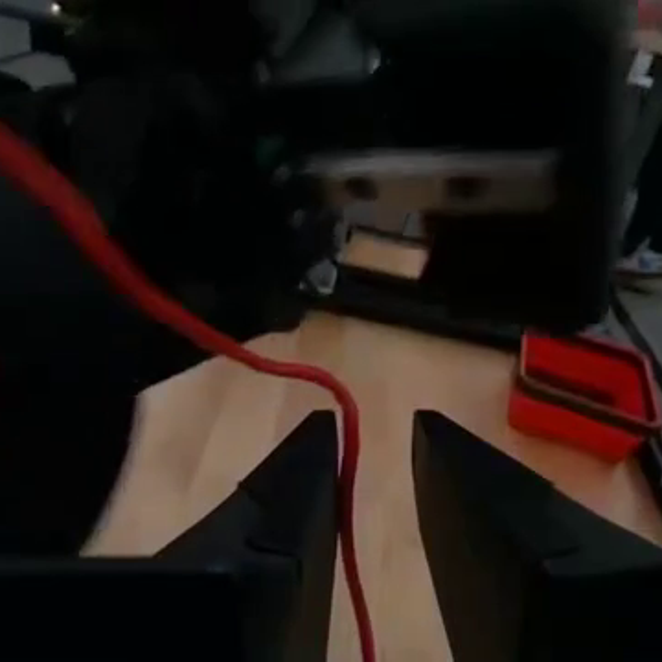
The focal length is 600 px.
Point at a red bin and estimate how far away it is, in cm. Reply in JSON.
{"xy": [585, 405], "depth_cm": 45.5}
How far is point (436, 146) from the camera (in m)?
0.102
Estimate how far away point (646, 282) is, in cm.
261.5
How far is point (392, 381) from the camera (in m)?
0.513
